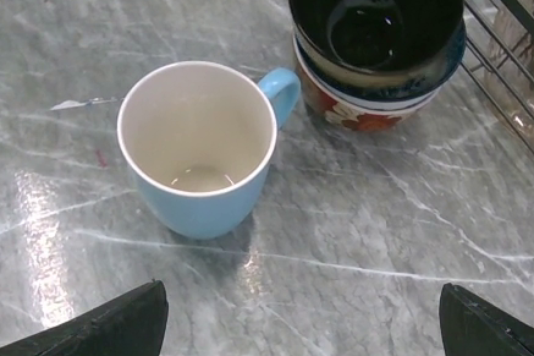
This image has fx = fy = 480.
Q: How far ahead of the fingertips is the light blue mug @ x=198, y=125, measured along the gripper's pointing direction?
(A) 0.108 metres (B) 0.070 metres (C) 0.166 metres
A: (C)
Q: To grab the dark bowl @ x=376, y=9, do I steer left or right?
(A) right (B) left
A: (A)
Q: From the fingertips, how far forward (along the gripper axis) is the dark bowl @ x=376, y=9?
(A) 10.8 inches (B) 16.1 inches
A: (A)
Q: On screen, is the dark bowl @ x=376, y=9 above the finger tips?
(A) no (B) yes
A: (B)
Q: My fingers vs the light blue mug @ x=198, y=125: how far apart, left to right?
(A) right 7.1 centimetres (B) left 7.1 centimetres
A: (B)
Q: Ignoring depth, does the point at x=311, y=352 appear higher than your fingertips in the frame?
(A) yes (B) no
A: (B)
